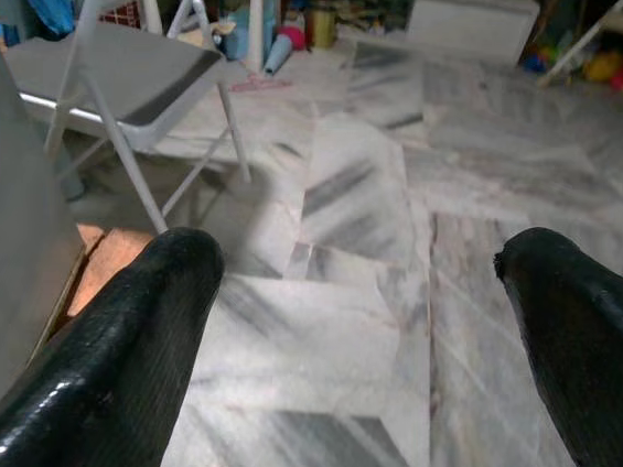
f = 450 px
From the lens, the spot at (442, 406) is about 897 mm away.
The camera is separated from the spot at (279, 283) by 1071 mm.
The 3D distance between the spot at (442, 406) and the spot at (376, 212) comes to 579 mm.
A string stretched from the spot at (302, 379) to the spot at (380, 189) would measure 674 mm.
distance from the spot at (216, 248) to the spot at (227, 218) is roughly 1129 mm
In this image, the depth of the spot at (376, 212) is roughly 1293 mm.
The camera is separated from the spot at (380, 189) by 1369 mm.
